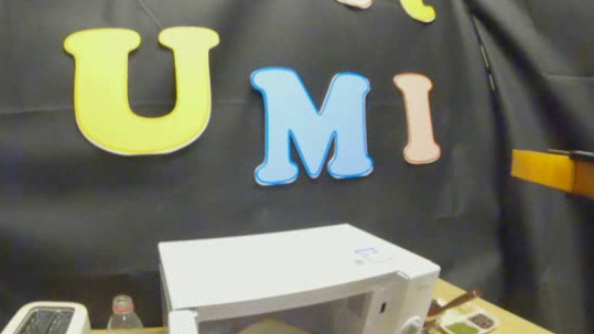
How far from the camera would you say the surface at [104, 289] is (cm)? 65.5
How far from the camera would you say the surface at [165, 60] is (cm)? 73.7
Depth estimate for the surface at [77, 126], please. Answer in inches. 24.6
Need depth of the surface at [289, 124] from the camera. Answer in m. 0.882
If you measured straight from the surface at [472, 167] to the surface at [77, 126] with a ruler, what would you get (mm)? 1251
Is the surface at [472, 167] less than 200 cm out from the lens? yes
